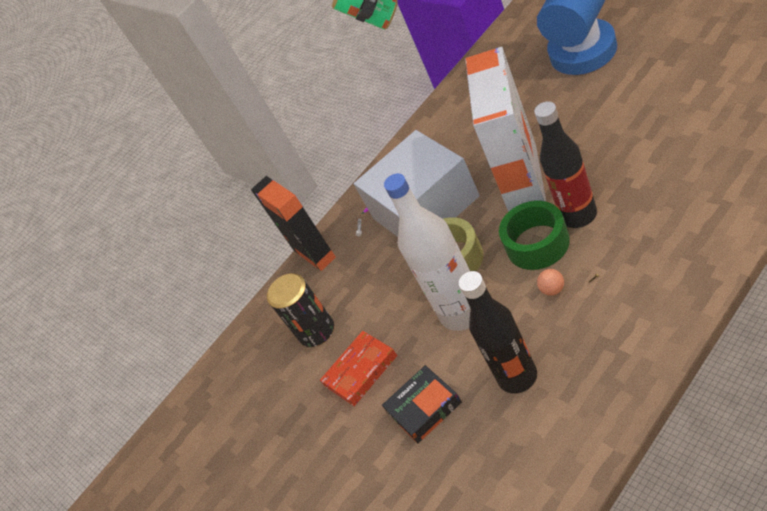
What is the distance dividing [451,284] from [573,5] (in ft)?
1.870

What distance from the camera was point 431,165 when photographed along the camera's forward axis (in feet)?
4.856

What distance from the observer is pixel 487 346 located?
118.1 cm

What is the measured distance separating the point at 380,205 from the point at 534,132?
12.60 inches

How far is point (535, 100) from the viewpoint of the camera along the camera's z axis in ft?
5.350

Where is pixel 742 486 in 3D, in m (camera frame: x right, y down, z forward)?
(0.767, 0.494, 1.910)

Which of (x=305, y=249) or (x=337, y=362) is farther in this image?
(x=305, y=249)

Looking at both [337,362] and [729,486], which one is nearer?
[337,362]

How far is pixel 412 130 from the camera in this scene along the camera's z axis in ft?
5.591

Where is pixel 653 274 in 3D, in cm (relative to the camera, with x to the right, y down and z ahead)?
(39.4, 2.7, 130.6)

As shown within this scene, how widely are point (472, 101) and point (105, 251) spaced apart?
222.5 centimetres

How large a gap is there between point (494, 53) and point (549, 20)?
0.228 m

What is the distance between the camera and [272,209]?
4.846 ft

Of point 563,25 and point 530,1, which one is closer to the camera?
point 563,25

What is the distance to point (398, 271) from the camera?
1.493m

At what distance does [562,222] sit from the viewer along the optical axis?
4.480ft

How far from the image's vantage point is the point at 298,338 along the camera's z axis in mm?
1443
